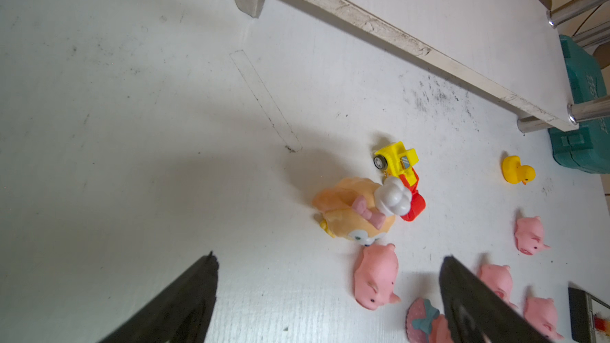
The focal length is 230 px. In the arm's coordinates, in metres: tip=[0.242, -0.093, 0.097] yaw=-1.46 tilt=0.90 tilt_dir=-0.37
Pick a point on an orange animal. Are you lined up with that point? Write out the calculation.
Orange animal: pixel (351, 215)
Spot straight below the gripper: (269, 244)
Gap right in the image ≈ 0.036 m
Gap up in the image ≈ 0.018 m
Image right, in the arm's axes = (cos(yaw), sin(yaw)) = (cos(-1.46), sin(-1.46)) = (0.111, -0.994)
Image up, in the arm's axes = (-sin(yaw), cos(yaw)) = (0.994, 0.111)
Move = gap right × image right + gap up × image up = 0.036 × (0.111, -0.994) + 0.018 × (0.994, 0.111) = (0.022, -0.034) m
Goal = tip + move = (0.242, -0.093) + (0.022, -0.034) = (0.264, -0.127) m
Length of the move = √(0.022² + (-0.034)²) = 0.040 m
Lined up (within 0.02 m)? 0.040 ≥ 0.02, so no
